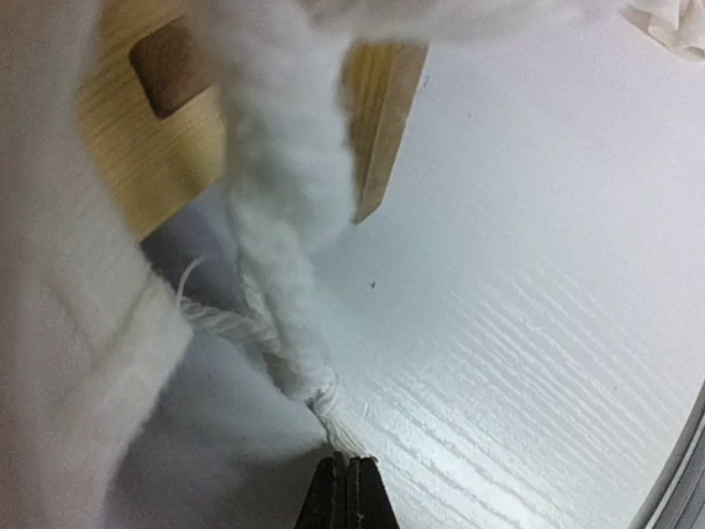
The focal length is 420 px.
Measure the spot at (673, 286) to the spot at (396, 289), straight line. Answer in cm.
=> approx. 10.3 cm
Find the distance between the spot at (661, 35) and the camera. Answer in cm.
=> approx. 16.1 cm
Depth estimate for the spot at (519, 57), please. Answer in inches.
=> approx. 5.7 in
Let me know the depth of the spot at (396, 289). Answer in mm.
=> approx. 113 mm
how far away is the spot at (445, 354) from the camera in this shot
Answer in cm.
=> approx. 10.8 cm
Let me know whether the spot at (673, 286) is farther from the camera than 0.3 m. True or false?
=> false
